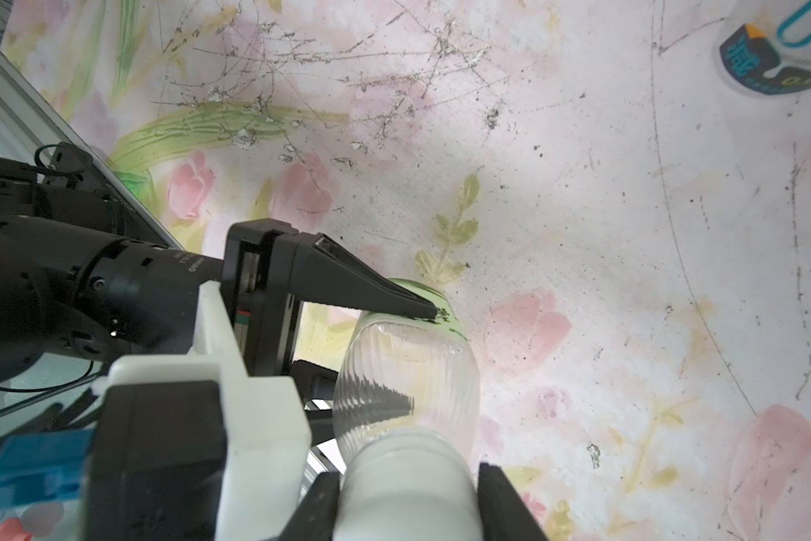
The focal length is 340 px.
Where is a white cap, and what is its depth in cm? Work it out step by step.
Pixel: (408, 536)
Edges: (337, 516), (479, 516)
Span in the image = 479 - 337 = 142 px
True span ~ 3.2 cm
Distance = focal length * true span / span in the image = 340 * 3.2 / 142 = 7.7 cm
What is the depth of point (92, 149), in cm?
37.5
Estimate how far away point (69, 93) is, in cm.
37.6
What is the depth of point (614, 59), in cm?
23.3
